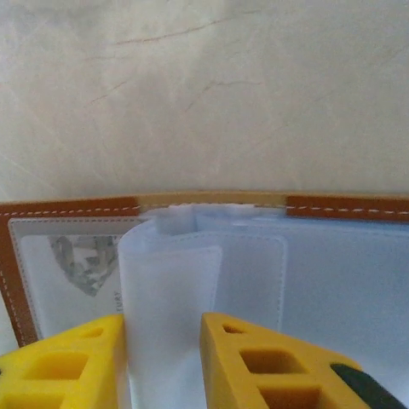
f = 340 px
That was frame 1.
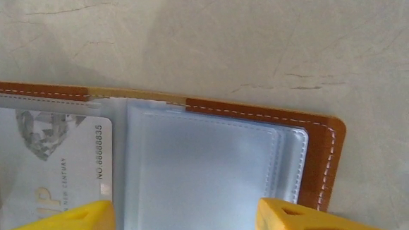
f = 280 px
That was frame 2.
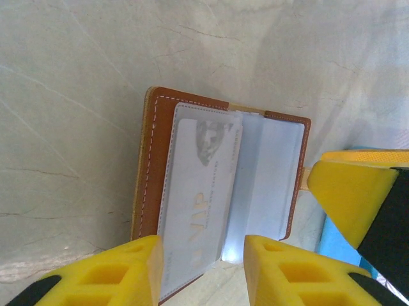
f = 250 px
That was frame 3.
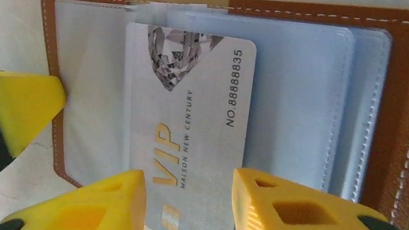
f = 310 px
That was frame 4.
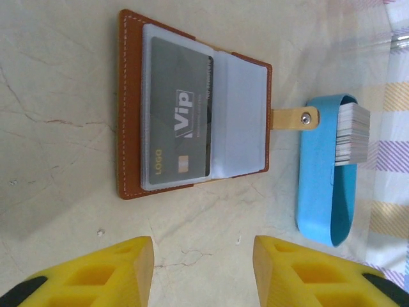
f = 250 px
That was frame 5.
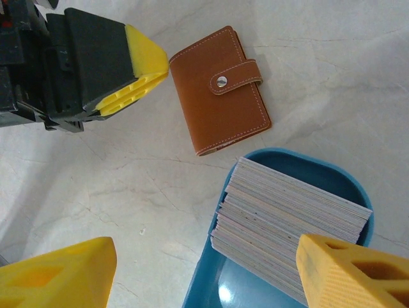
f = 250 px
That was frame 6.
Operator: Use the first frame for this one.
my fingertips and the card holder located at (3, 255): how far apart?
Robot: 6.8 cm.
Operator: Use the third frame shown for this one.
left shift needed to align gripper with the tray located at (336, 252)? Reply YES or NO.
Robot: NO.
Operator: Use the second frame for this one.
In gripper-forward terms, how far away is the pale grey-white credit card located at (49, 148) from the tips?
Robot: 3.2 cm.
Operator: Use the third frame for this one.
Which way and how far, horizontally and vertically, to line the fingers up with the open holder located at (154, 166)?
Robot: 2.0 cm left, then 2.3 cm up.
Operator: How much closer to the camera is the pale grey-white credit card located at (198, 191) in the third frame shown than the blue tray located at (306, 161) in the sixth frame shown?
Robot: 4.6 cm.
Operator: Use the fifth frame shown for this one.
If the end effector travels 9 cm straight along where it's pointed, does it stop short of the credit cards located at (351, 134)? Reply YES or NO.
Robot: YES.
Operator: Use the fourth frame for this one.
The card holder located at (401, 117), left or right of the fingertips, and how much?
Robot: 5.4 cm right.
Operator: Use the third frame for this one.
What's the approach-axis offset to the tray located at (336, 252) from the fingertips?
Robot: 12.1 cm.
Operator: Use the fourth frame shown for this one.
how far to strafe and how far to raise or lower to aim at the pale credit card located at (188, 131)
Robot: 0.0 cm right, then 0.3 cm up.
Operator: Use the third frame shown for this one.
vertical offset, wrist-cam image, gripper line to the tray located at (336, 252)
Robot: 13.5 cm down.
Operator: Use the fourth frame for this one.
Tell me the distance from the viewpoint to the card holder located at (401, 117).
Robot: 7.7 cm.
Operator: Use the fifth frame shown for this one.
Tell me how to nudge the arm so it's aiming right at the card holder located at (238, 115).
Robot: 3.0 cm right, then 1.1 cm up.
